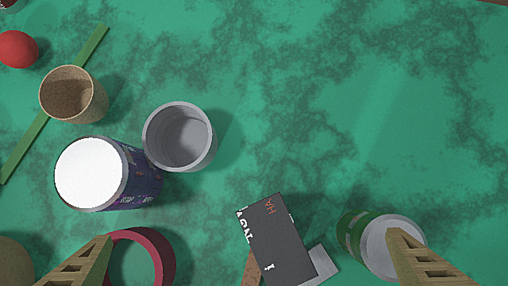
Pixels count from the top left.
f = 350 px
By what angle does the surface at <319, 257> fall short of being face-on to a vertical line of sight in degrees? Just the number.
0

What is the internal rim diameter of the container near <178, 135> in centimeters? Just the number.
7.0

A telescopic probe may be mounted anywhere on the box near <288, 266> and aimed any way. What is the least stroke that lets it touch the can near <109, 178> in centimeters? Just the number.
11.4

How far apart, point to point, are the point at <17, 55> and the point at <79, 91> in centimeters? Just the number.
8.1

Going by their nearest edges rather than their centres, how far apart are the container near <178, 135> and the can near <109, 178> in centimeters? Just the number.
0.4

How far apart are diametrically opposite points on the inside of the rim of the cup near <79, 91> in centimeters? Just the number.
6.3

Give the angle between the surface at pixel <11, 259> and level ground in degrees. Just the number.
85

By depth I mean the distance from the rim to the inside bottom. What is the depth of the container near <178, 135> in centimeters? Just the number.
5.5

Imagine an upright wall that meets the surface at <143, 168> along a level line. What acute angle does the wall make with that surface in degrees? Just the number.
0

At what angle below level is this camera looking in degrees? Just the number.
80

